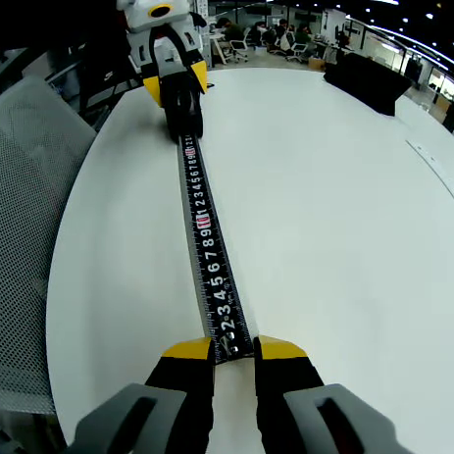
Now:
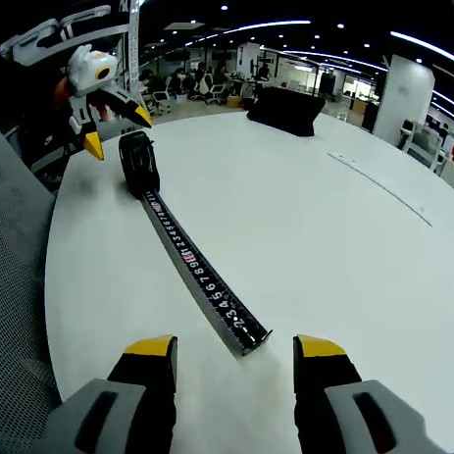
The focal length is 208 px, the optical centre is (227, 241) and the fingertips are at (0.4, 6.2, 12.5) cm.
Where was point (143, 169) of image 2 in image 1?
[183, 110]
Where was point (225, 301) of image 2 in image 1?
[223, 291]
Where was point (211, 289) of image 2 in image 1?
[213, 271]
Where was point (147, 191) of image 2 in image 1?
[187, 135]
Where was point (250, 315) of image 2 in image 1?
[243, 321]
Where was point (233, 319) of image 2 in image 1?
[224, 317]
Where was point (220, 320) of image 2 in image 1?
[207, 314]
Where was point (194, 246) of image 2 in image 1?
[213, 208]
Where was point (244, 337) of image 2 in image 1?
[225, 345]
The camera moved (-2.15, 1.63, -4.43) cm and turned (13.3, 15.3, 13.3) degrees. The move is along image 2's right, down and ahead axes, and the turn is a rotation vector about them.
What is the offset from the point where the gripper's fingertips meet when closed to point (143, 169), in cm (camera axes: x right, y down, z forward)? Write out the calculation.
Match in image 1: (183, 110)
Lens distortion: noticeable, but triangulation still works here
Without the rotation = (183, 110) rotated by (-13.3, -15.3, -13.3) degrees = (104, 179)
Parallax in x = 104 − 143 = -39 px
Pixels from centre = 104 − 227 = -123 px
Depth = (focal length × move right − pixels from centre × move ahead) / parallax = (208 × (-2.15) − (-123) × (-4.43)) / (-39) = (-447.2 − 544.89) / (-39) = -992.09 / (-39) = 25.4 cm
Right of the camera ≈ -11.4 cm
Down from the camera ≈ -9.8 cm
From the fingertips = (right, down, depth) − fingertips = (-11.4, -9.8, 25.4) − (0.4, 6.2, 12.5) = (-11.8, -16.0, 12.9) cm
Would closing now pinch that exact spot? no
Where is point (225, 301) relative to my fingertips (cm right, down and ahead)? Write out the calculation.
Match in image 1: (223, 291)
Lens distortion: small
Without the rotation = (223, 291) rotated by (-13.3, -15.3, -13.3) degrees = (183, 355)
Parallax in y = 355 − 301 = 54 px
Pixels from centre = 355 − 241 = 114 px
Depth = (focal length × move down − pixels from centre × move ahead) / parallax = (208 × 1.63 − 114 × (-4.43)) / 54 = (339.04 − (-505.02)) / 54 = 844.06 / 54 = 15.6 cm
Right of the camera = (x − centre x) × depth / focal length = (225 − 227) × 15.6 / 208 = -0.1 cm
Down from the camera = (y − centre y) × depth / focal length = (301 − 241) × 15.6 / 208 = 4.5 cm
From the fingertips = (right, down, depth) − fingertips = (-0.1, 4.5, 15.6) − (0.4, 6.2, 12.5) = (-0.5, -1.7, 3.1) cm
Would closing now pinch that exact spot? no
